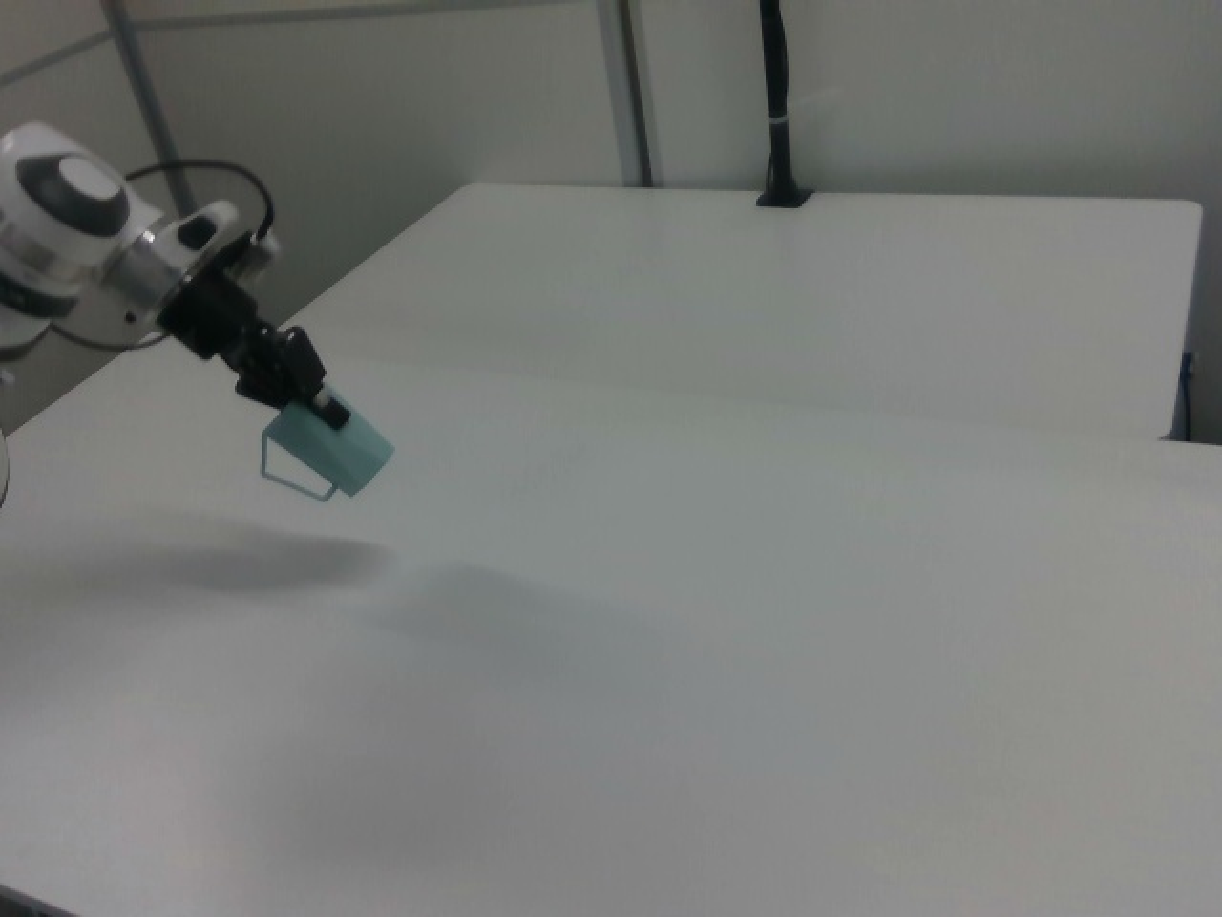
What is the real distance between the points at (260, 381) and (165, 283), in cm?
12.4
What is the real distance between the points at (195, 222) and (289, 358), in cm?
14.0
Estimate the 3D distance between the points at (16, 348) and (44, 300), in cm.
5.2
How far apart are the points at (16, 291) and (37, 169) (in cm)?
9.7
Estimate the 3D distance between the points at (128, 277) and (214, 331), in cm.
8.3
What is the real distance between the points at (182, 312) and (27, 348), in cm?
12.8
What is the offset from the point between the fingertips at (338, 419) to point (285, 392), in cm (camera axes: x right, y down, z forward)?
-4.6, -2.4, -1.9
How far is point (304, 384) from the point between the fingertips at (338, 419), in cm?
5.7
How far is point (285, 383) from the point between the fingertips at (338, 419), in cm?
6.2
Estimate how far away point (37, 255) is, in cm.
90.3
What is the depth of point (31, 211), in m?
0.89
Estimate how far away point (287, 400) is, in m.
1.10
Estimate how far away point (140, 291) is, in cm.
100.9
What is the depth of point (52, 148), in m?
0.97
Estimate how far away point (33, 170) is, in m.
0.90
